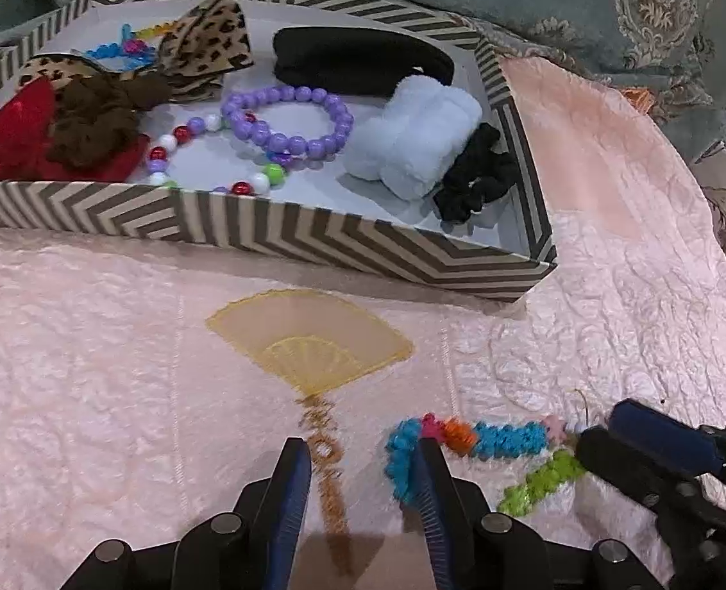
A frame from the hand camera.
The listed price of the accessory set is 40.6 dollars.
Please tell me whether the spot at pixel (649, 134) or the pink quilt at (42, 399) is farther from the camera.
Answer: the spot at pixel (649, 134)
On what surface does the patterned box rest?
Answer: A pale pink quilted bedspread
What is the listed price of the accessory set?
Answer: 40.6 dollars
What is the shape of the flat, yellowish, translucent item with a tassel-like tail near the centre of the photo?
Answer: It is shaped like an open hand fan.
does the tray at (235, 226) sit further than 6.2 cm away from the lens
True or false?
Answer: true
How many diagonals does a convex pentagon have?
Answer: A convex pentagon has five diagonals.
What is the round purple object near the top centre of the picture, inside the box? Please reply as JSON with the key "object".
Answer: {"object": "beaded bracelet"}
